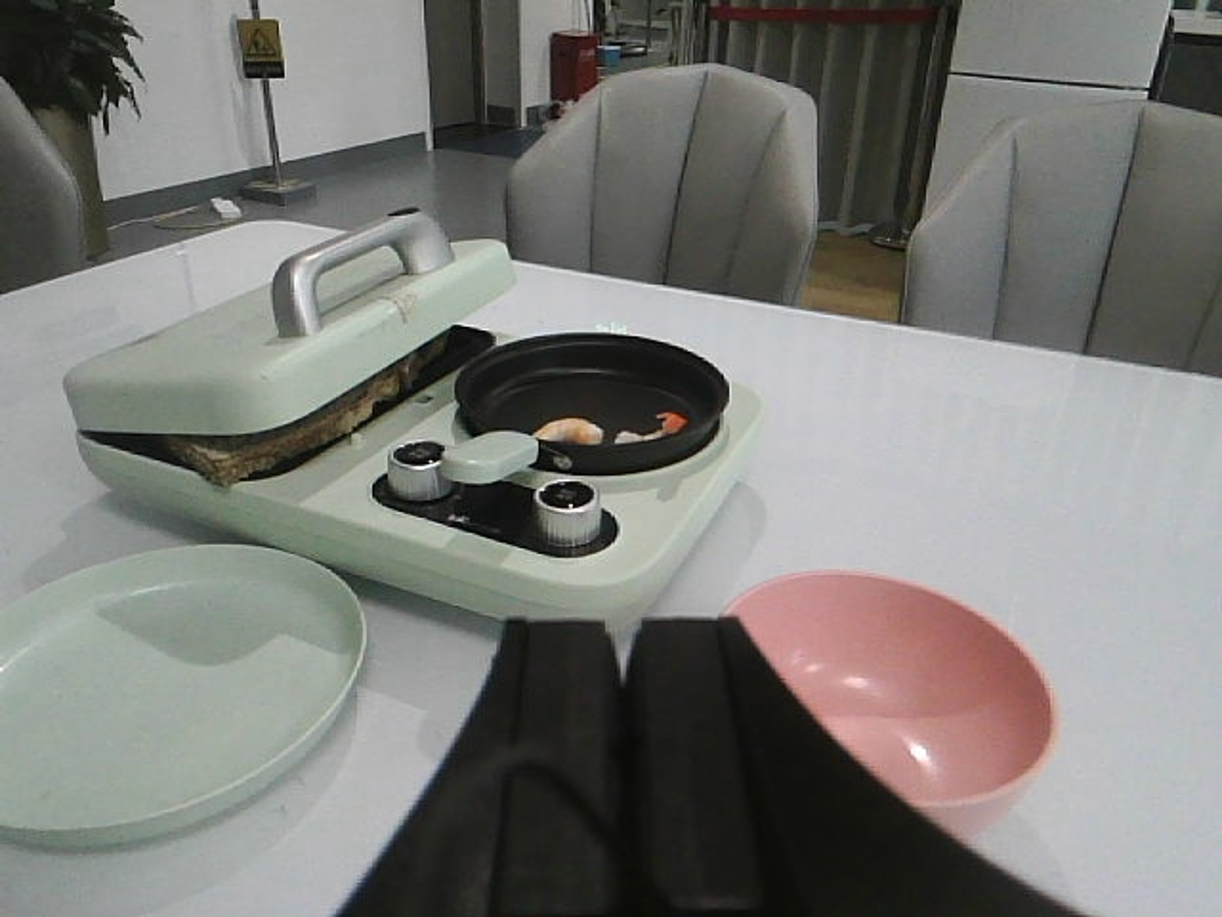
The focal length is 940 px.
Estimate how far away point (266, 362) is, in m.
0.465
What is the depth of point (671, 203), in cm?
142.7
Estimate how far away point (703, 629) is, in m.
0.108
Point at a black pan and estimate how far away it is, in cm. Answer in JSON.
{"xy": [613, 381], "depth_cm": 62.4}
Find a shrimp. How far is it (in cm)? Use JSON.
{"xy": [575, 430], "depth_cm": 53.8}
